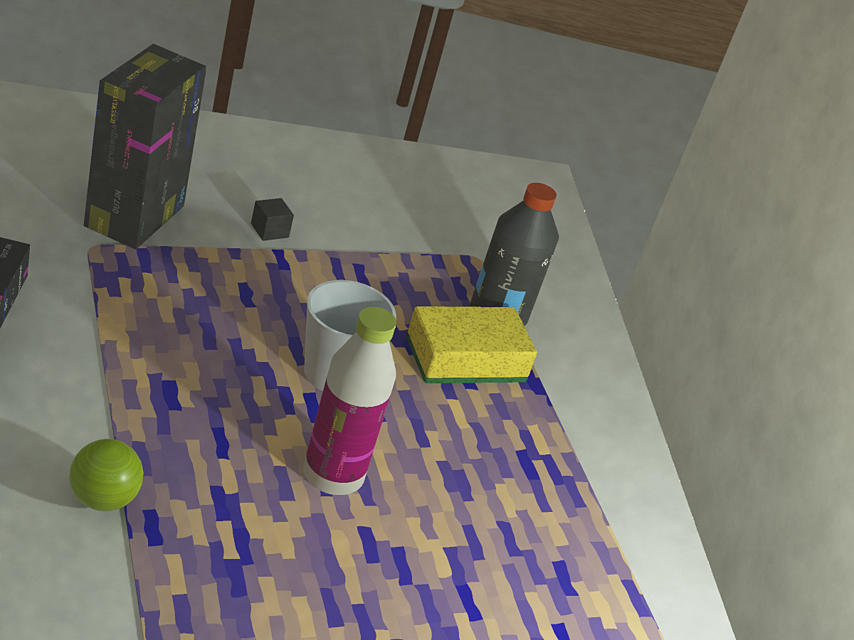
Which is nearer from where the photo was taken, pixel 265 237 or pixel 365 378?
pixel 365 378

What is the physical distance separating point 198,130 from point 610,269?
1406 mm

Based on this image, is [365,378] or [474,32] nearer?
[365,378]

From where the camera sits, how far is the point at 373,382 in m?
1.097

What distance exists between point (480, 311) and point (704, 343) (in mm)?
375

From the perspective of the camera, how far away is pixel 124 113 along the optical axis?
1.279 metres

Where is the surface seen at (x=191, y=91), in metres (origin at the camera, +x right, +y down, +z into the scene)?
(-0.226, -0.220, 1.327)

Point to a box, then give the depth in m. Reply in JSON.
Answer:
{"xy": [143, 144], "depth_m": 1.290}

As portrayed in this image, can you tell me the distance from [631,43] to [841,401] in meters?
2.458

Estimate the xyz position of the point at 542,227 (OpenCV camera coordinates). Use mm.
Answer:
(113, -90, 1344)

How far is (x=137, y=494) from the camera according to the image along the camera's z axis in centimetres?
111.7

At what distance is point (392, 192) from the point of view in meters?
1.560

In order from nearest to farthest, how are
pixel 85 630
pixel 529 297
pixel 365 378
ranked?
1. pixel 85 630
2. pixel 365 378
3. pixel 529 297

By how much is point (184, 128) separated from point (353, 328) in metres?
0.263

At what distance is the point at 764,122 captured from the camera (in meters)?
1.527

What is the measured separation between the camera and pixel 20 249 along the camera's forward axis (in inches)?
49.72

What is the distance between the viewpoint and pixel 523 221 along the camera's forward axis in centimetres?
134.2

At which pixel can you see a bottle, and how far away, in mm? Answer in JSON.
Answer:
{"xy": [352, 406], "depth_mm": 1108}

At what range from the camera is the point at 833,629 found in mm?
1279
